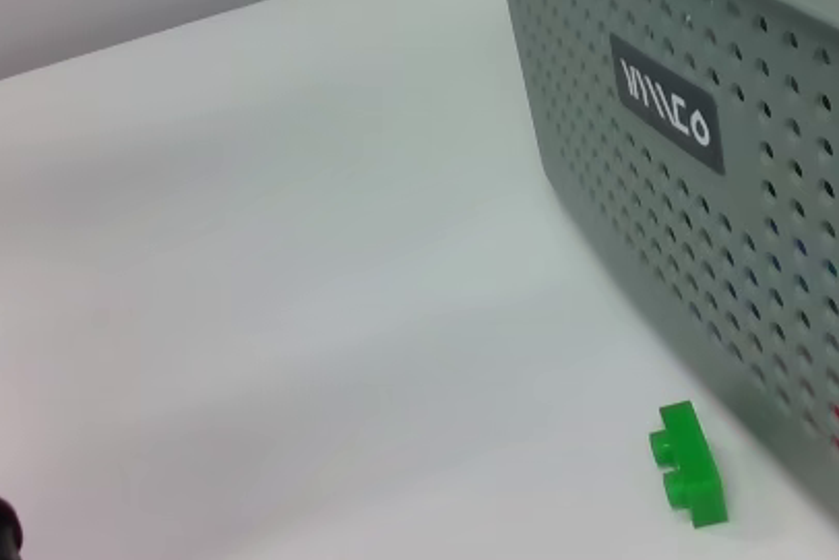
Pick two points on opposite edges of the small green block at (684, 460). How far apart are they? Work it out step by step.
Real size ≈ 3.2 cm
Opposite edges: (667, 408), (706, 524)
Size in pixels = sqrt((706 - 667)^2 + (524 - 408)^2) = 122 px
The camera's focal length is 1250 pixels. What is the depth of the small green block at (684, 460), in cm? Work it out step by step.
Distance = focal length * real size / size in pixels = 1250 * 3.2 / 122 = 32.8 cm
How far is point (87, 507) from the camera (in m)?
0.37
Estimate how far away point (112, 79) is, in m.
0.63
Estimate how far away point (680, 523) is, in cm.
33.1
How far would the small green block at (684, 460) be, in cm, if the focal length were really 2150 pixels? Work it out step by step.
Distance = focal length * real size / size in pixels = 2150 * 3.2 / 122 = 56.4 cm
